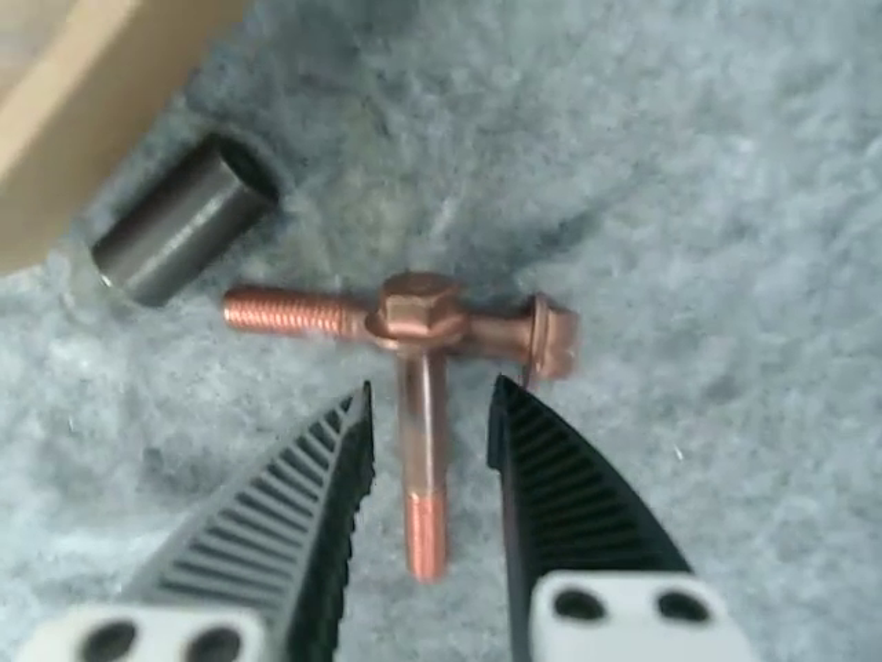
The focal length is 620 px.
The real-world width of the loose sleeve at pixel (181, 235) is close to 1.9 cm.
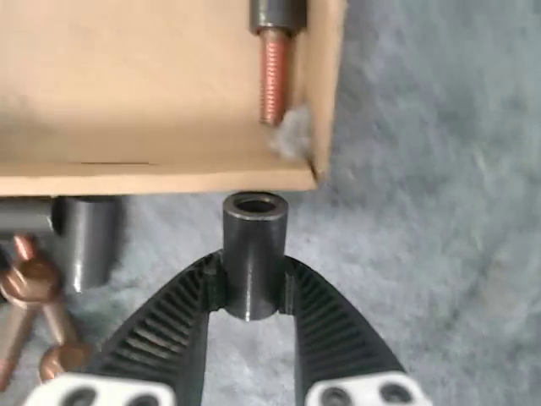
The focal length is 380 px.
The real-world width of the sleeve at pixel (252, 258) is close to 1.7 cm.
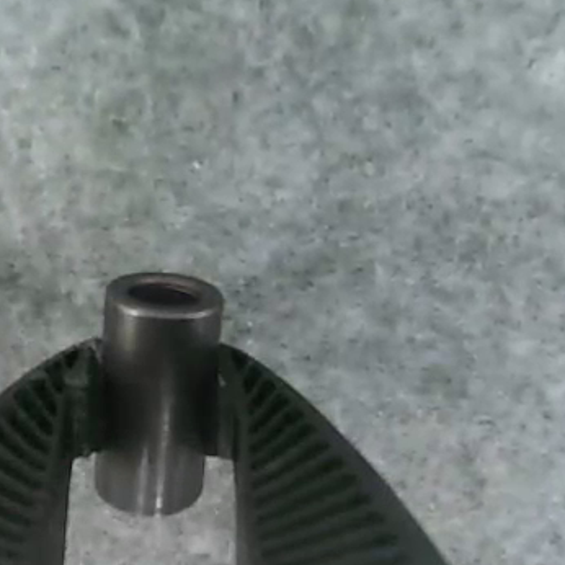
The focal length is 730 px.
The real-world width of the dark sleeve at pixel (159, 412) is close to 1.8 cm.
